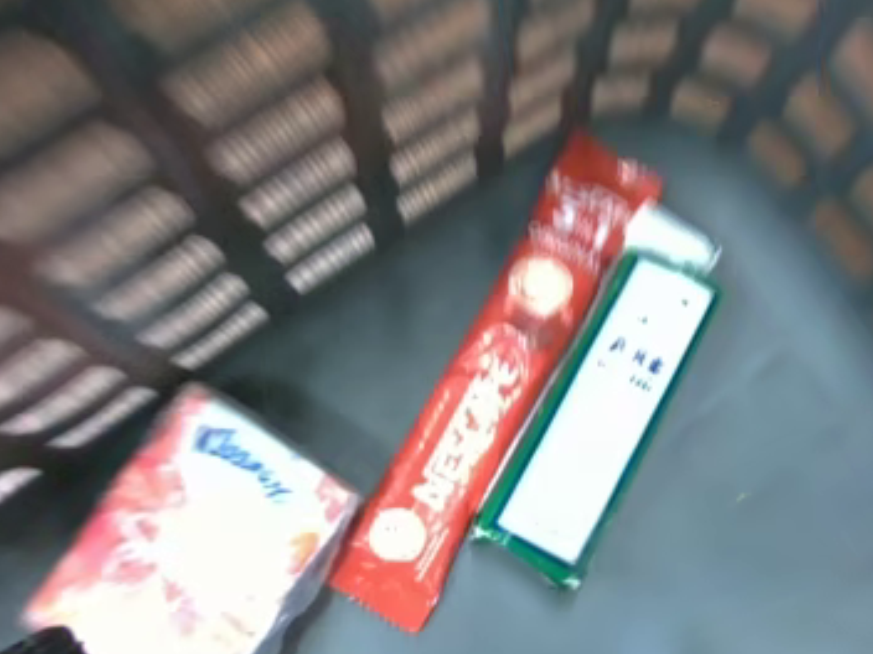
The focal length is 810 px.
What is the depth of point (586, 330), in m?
0.224
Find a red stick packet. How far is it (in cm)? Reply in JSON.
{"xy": [407, 536], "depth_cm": 22.5}
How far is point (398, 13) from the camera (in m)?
0.141
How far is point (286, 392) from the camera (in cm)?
23.4
